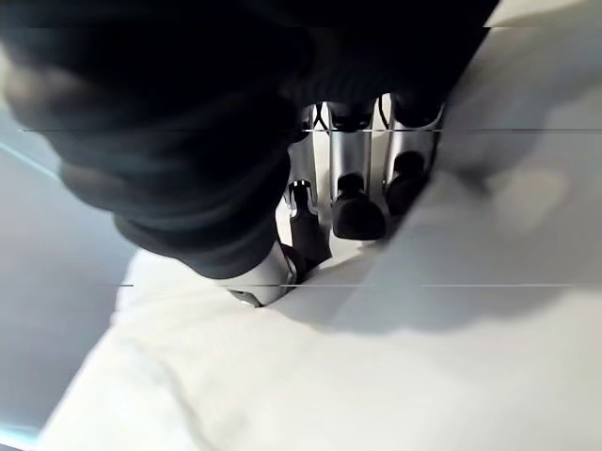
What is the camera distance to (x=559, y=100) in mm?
116

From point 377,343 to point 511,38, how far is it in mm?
153

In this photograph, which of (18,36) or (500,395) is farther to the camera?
(500,395)

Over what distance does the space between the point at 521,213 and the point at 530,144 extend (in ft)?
0.102

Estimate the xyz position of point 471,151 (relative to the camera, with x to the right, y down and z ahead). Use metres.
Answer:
(0.077, -0.037, 0.124)

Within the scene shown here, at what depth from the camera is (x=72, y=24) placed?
44mm

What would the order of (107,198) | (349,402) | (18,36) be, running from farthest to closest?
1. (349,402)
2. (107,198)
3. (18,36)

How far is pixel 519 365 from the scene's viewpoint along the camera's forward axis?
0.278ft

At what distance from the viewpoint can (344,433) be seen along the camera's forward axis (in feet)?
0.328

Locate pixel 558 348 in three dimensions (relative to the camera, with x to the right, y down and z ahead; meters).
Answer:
(0.076, 0.030, 0.082)

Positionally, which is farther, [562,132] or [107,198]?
[562,132]

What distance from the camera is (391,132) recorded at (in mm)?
117

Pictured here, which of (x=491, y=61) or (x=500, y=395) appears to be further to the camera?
(x=491, y=61)

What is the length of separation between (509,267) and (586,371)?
0.112 ft

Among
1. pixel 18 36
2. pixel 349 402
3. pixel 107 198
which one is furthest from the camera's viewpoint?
pixel 349 402

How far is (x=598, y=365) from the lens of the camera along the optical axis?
7.6 cm

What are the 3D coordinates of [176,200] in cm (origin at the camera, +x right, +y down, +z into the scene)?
(-2.5, -0.9, 6.7)

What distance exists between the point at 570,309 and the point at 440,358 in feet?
0.126

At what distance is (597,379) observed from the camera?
7.4 centimetres

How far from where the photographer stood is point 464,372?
9.1 cm

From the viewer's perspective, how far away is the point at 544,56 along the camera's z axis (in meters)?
0.126

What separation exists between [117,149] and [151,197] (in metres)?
0.011
